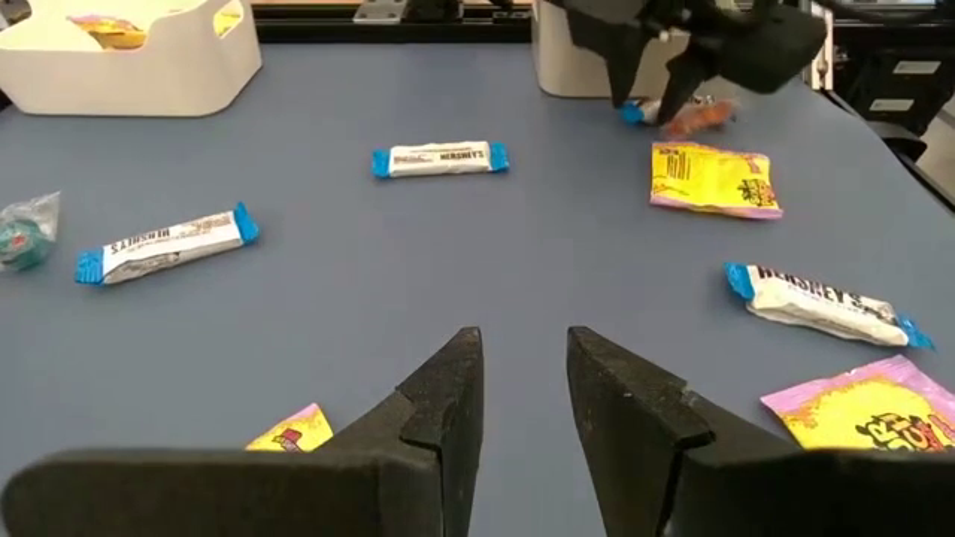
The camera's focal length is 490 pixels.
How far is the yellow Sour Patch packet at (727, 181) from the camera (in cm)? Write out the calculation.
Actual size ~ 7.3 cm
Edges: (652, 170), (770, 188)
Size in pixels = sqrt((770 - 652)**2 + (188 - 170)**2) = 119 px
Distance from the camera = focal length * actual size / size in pixels = 490 * 7.3 / 119 = 30.1 cm
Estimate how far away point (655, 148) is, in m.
0.344
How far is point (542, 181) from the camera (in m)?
0.334
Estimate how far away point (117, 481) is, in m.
0.034
